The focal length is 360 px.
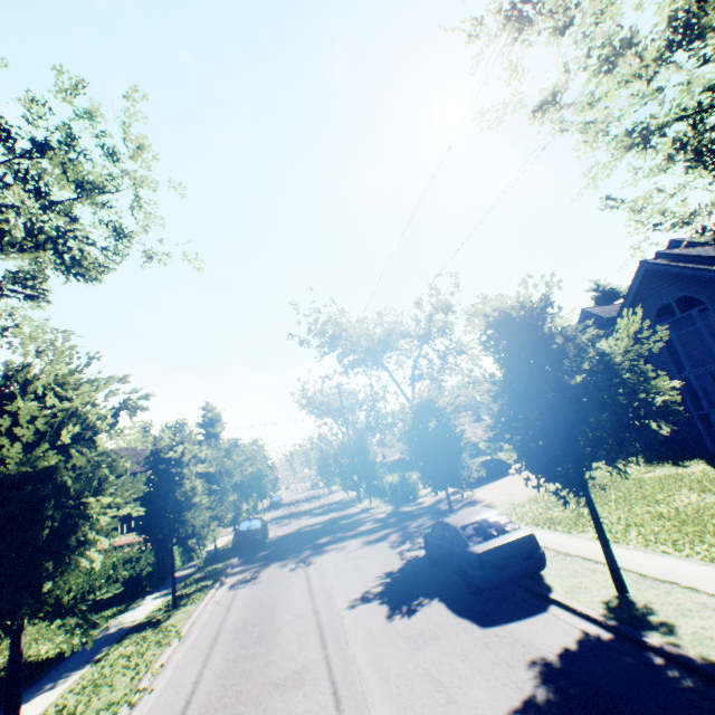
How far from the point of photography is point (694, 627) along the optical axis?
5.75 metres

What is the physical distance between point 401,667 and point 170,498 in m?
9.63

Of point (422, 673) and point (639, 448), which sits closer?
point (422, 673)

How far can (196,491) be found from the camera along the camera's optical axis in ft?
46.2

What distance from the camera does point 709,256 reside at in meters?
14.9

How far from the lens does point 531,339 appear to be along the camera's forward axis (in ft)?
27.2

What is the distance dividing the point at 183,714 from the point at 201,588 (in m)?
9.38

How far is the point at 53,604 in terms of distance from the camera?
6.52 m

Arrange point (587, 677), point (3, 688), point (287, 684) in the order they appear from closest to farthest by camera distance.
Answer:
point (587, 677)
point (287, 684)
point (3, 688)

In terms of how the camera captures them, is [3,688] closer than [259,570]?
Yes

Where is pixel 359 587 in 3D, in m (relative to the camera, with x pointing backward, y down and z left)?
(-11.27, 7.23, -0.05)

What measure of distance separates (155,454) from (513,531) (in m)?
12.8

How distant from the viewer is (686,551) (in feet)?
29.0

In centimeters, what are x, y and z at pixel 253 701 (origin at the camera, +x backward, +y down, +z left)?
(-646, 621, 189)

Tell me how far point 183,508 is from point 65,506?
8.94m

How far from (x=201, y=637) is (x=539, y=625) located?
8.81 m

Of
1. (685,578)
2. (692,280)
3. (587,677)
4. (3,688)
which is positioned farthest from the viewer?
(692,280)

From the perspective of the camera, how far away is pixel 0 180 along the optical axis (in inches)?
441

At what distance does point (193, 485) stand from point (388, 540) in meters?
9.07

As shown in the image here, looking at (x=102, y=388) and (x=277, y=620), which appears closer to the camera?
(x=102, y=388)

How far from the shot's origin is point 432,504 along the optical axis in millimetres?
24656

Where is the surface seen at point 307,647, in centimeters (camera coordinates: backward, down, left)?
(-803, 651, 112)

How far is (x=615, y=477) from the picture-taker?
17.6 m
